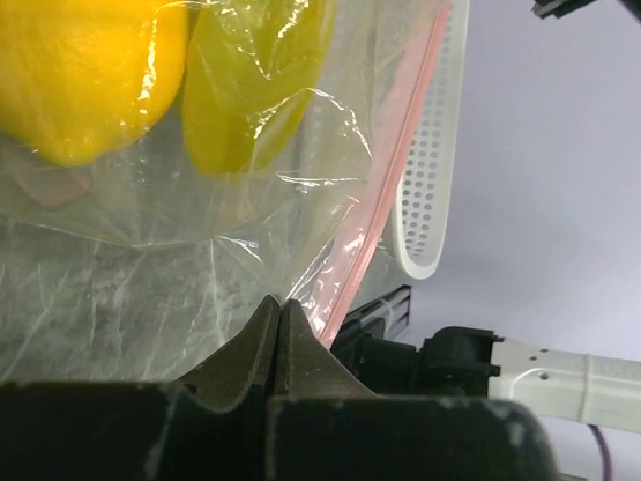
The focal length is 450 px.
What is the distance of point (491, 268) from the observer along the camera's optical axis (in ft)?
2.426

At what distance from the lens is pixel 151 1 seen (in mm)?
124

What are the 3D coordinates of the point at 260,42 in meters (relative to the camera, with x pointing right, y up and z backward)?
(-0.019, 0.062, -0.143)

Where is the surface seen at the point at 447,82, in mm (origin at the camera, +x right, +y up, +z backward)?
(140, 174, -508)

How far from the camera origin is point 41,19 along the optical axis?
0.108m

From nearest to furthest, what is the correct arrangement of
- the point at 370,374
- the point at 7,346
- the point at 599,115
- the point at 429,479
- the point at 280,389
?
the point at 429,479
the point at 280,389
the point at 7,346
the point at 370,374
the point at 599,115

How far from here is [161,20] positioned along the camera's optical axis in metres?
0.127

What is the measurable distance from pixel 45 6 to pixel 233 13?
5.1cm

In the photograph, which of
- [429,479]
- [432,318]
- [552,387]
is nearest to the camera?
[429,479]

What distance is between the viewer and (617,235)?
66.6 centimetres

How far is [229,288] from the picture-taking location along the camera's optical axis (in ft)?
0.911

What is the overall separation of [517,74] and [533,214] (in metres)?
0.215

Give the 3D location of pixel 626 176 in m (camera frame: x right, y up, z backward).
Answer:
(0.435, 0.091, -0.657)

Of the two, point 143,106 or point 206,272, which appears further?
point 206,272

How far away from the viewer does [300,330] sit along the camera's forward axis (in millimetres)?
111

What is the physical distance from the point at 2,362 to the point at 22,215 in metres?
0.052

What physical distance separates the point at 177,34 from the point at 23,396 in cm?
12.6

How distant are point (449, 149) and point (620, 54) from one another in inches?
13.89

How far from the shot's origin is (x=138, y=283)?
0.208 metres

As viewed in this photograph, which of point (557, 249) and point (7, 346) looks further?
point (557, 249)

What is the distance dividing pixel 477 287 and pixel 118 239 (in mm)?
659

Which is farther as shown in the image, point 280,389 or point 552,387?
point 552,387

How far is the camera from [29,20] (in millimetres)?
108
